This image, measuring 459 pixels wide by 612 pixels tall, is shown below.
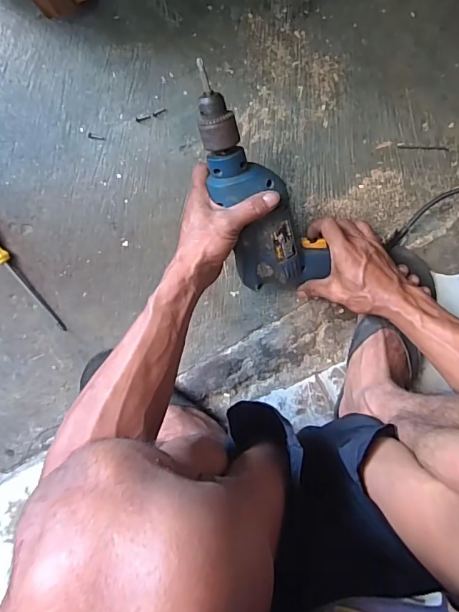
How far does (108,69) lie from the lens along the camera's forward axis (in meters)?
0.537

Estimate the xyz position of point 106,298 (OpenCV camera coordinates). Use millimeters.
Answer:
(-163, -20, 617)

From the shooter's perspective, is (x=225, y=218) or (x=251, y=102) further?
(x=251, y=102)

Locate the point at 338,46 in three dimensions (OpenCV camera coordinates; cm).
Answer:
(14.8, -35.6, 50.9)

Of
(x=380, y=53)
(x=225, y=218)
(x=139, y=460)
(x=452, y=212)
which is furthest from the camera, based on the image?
(x=452, y=212)

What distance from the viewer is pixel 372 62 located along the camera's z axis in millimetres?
514

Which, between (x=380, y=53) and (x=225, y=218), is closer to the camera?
(x=225, y=218)

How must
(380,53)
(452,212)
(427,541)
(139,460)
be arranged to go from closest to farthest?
(139,460) < (427,541) < (380,53) < (452,212)

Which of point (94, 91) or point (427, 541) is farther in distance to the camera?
point (94, 91)

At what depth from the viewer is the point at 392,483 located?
0.389 metres

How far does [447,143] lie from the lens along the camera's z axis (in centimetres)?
54.1

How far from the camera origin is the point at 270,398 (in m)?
0.635

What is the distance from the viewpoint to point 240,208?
1.490 ft

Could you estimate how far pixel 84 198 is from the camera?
0.580 meters

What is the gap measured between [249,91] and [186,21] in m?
0.124

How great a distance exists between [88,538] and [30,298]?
0.472m

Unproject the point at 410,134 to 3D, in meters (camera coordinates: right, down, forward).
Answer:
(0.256, -0.244, 0.542)

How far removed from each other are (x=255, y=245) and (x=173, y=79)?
0.256m

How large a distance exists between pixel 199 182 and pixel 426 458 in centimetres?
34.6

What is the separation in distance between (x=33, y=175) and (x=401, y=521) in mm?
560

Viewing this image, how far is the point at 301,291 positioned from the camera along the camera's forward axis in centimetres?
56.1

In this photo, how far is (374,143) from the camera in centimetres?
54.7

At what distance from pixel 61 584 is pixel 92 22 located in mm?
583
